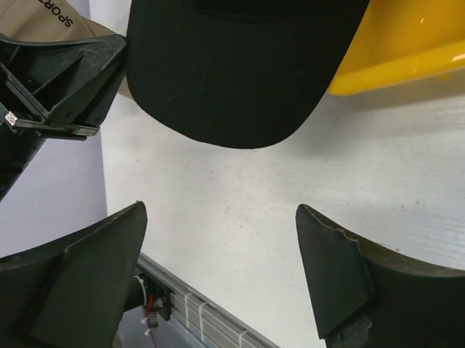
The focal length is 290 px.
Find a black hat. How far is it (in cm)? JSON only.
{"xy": [233, 72], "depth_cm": 17.0}
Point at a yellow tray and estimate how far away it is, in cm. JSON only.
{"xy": [407, 40], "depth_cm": 19.9}
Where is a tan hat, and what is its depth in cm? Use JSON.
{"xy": [33, 21], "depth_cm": 37.0}
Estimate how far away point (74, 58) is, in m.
0.216
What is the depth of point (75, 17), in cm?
39.1
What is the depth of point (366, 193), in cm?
23.7
